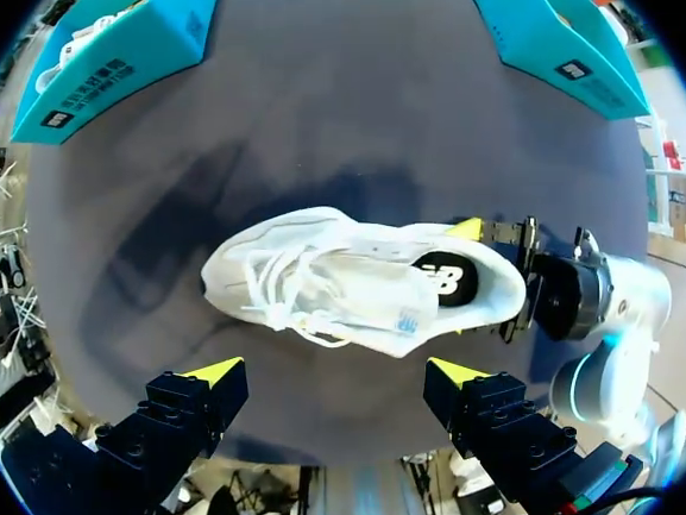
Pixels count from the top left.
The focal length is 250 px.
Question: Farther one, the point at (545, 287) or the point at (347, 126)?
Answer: The point at (347, 126) is further away.

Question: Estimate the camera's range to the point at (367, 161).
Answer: Depth: 24.8 cm.

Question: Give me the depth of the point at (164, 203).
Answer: About 24.1 cm.

